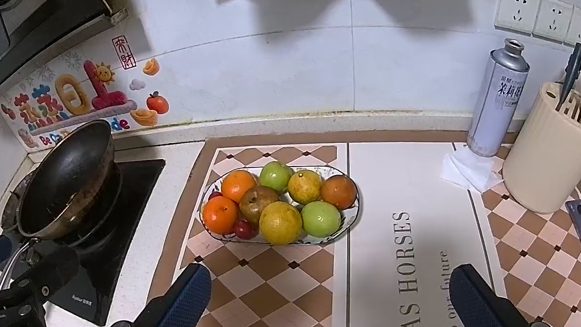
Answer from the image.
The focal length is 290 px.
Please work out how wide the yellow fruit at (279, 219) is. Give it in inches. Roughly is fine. About 2in, judging by the image.
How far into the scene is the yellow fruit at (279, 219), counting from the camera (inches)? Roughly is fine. Close to 15in.
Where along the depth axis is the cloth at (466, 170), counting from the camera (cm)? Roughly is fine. About 50cm.
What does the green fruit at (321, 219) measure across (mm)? About 56mm across.
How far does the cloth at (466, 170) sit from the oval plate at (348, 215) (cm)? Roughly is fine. 24cm or so.
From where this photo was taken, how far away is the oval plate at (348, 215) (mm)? Somewhere near 463mm.
